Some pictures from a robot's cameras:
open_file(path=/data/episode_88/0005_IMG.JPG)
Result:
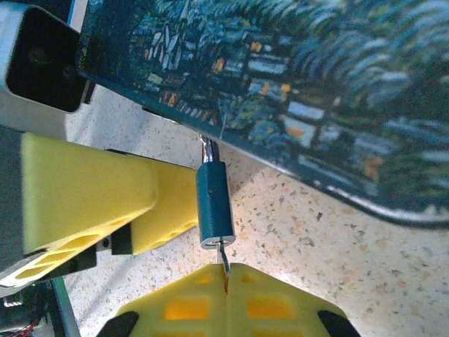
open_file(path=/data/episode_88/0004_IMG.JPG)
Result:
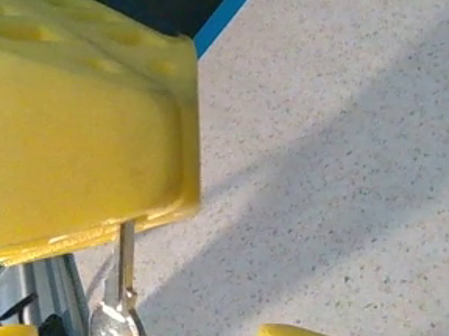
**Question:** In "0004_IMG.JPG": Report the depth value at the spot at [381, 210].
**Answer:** Roughly 394 mm.

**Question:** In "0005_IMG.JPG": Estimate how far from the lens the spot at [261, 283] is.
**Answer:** Around 76 mm.

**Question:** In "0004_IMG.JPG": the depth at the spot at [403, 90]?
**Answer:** 438 mm from the camera.

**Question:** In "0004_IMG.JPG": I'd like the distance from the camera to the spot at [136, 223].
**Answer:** Depth: 84 mm.

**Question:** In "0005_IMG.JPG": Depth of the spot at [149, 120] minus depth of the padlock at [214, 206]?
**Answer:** Close to 145 mm.

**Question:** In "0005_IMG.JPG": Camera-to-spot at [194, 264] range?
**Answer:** Roughly 173 mm from the viewpoint.

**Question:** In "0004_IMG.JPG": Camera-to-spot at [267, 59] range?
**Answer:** The spot at [267, 59] sits about 591 mm away.

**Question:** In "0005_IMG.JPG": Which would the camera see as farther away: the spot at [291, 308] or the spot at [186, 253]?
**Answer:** The spot at [186, 253] is further.

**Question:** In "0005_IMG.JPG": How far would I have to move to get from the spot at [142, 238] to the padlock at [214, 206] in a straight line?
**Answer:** approx 81 mm

